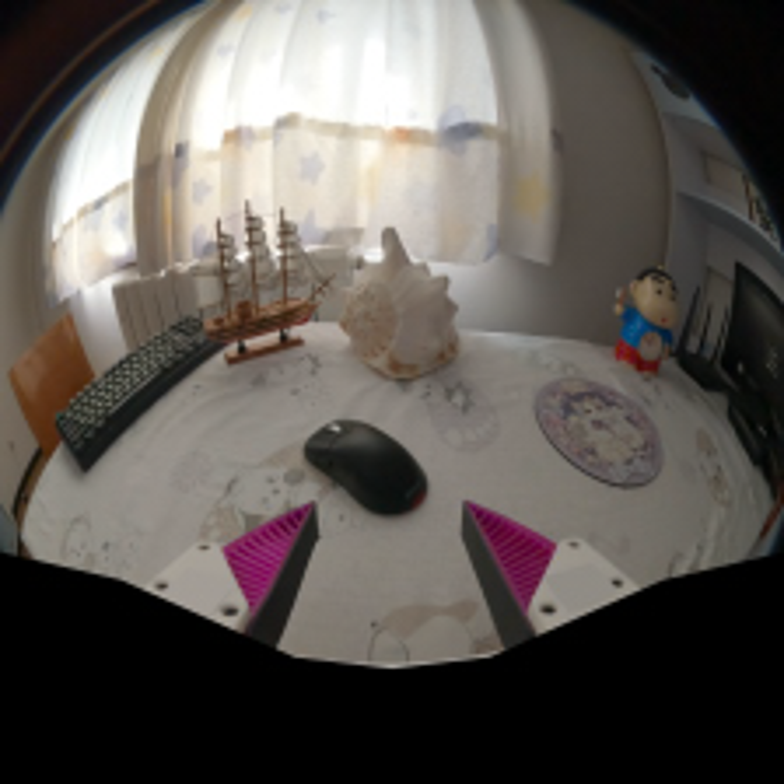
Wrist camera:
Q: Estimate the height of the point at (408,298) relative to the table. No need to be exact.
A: 10 cm
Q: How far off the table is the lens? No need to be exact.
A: 23 cm
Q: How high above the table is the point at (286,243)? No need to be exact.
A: 17 cm
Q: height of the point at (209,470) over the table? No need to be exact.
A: 0 cm
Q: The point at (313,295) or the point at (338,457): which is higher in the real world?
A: the point at (313,295)
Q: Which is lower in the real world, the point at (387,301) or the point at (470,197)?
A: the point at (387,301)
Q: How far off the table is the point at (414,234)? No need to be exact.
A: 15 cm
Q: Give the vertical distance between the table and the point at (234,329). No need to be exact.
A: 6 cm
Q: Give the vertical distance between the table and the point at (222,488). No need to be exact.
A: 0 cm
